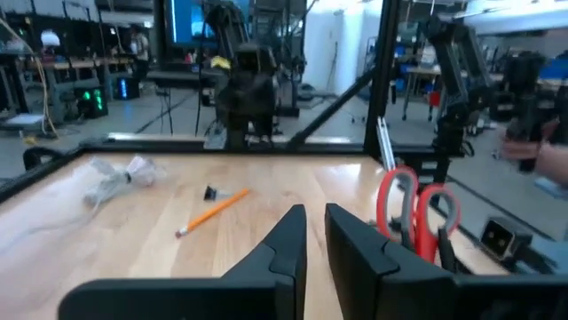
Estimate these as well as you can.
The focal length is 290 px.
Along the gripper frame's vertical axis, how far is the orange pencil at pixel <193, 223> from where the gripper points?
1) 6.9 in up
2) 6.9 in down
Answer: 2
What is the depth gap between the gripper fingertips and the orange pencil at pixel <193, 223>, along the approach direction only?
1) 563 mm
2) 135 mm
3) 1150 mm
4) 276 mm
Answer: 4
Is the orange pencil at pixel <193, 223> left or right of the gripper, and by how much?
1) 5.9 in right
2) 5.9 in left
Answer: 2
